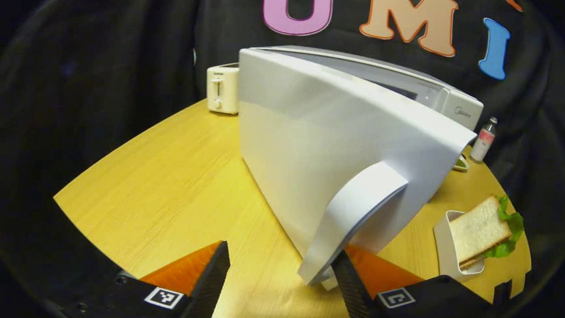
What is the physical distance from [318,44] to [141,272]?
822 mm

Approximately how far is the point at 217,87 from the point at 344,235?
23.42 inches

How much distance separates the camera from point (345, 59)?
264 millimetres

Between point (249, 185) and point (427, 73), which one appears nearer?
point (249, 185)

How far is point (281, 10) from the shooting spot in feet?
1.91

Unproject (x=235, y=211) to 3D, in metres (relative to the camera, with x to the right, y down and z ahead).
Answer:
(-0.073, 0.091, 0.306)

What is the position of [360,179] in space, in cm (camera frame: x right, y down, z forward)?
(3.9, 1.2, 9.8)

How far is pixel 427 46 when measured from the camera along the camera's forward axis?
45.9 centimetres

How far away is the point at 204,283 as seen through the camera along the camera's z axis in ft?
0.28

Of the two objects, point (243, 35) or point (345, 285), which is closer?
point (345, 285)

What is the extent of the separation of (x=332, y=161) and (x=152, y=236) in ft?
0.90

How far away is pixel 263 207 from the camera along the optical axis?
319 mm

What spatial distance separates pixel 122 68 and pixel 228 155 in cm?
52.3

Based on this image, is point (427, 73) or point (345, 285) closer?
point (345, 285)

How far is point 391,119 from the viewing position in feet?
0.31

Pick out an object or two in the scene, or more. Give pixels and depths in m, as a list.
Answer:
- door handle [350,219]: 0.092 m

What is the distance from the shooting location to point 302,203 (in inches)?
8.05

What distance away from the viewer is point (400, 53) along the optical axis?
0.52 m
